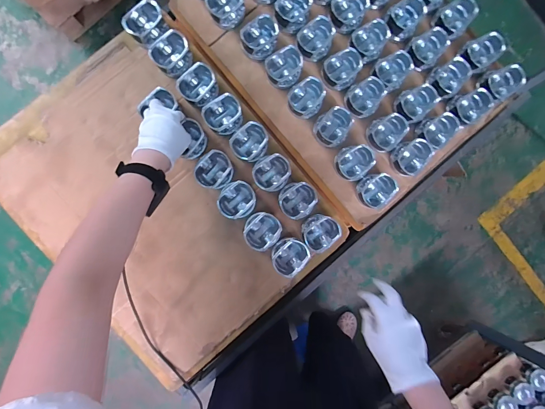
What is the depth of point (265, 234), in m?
0.567
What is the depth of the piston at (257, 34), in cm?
59.8
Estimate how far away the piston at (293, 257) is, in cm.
59.1
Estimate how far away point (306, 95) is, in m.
0.578
